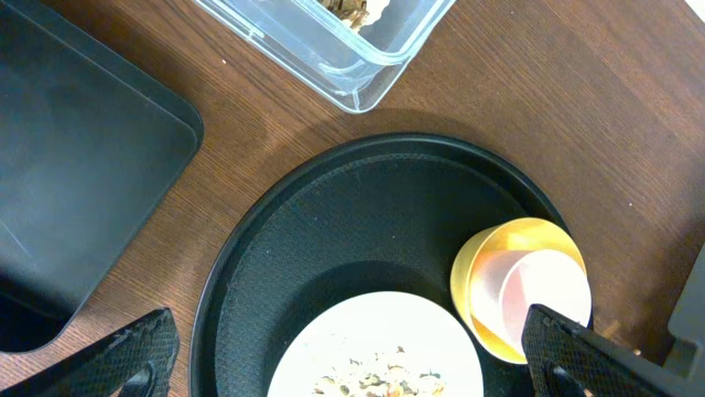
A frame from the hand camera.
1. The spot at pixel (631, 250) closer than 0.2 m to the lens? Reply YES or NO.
NO
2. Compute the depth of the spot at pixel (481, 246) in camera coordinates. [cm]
28.1 cm
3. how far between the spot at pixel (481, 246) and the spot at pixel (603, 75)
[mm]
271 mm
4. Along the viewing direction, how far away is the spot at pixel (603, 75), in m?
0.392 m
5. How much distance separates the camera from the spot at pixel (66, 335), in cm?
25.2 cm
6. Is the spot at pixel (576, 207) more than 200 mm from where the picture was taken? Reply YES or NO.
YES
